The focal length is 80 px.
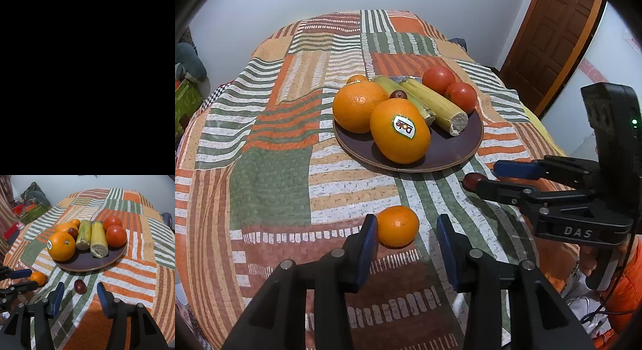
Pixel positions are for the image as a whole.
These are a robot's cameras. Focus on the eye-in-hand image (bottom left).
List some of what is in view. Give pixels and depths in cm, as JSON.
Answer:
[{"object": "dark red grape", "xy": [80, 286], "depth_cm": 13.0}]

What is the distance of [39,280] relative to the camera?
0.14m

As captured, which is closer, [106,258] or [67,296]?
[67,296]

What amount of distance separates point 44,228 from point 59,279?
1.015 feet

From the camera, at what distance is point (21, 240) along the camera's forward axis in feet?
1.04

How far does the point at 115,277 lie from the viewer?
14.2 cm

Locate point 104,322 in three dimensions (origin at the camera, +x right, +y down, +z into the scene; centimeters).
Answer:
(2.7, 8.5, 9.5)

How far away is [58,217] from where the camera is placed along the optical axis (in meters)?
0.38

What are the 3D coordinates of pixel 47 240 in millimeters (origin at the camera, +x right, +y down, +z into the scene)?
(-147, -81, 274)

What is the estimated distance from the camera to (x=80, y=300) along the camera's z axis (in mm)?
123

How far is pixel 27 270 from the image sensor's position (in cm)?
14.2

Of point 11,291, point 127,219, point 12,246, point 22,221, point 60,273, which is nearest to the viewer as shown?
point 11,291

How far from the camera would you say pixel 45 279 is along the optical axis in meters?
0.16

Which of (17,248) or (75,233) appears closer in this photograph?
(75,233)

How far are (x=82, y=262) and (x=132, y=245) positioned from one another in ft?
0.42

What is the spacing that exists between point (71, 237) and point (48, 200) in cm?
168.6

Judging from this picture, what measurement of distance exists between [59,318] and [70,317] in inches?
0.62

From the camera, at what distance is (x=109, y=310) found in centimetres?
6.5
